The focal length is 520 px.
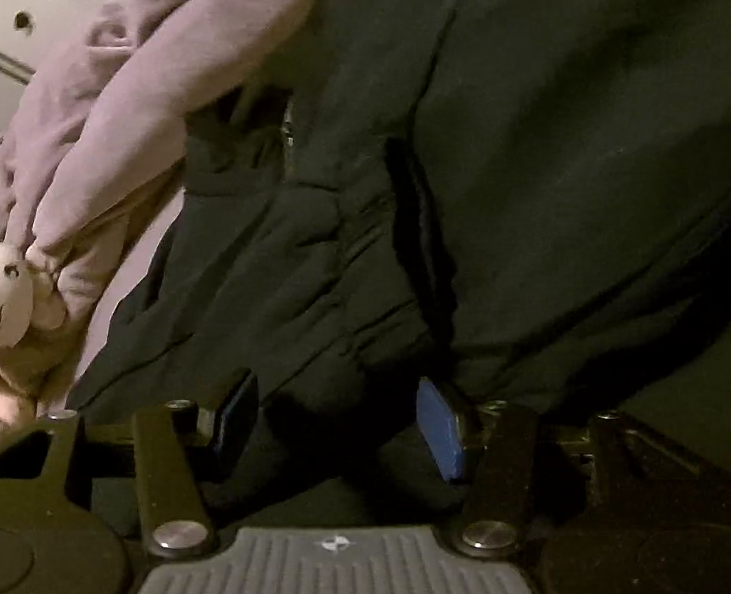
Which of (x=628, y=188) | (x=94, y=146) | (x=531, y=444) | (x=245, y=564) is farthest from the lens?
(x=94, y=146)

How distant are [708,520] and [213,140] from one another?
39.2cm

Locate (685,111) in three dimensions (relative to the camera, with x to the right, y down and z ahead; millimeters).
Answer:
(71, -39, 94)

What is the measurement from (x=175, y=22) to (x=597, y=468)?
0.528 meters

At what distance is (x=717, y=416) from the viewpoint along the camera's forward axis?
0.105 metres

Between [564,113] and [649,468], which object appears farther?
[564,113]

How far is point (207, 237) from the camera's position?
347mm

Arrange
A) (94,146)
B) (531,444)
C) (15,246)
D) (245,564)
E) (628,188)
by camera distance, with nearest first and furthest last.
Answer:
(245,564), (531,444), (628,188), (94,146), (15,246)

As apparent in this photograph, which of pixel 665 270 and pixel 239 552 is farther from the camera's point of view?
pixel 665 270

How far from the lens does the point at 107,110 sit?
1.658 feet

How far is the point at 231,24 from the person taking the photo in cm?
42.4

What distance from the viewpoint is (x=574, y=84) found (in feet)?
0.390

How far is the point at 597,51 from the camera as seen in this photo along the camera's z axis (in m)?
0.111

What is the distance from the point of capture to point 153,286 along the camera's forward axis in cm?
38.8

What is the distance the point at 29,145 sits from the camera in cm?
62.3

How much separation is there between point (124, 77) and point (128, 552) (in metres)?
0.563

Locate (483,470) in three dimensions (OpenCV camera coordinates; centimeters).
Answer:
(1.8, 2.7, 7.6)

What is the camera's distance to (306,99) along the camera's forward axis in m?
0.334

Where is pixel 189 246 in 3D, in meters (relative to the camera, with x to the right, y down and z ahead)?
(-0.126, -0.036, 0.358)

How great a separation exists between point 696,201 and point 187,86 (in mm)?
481
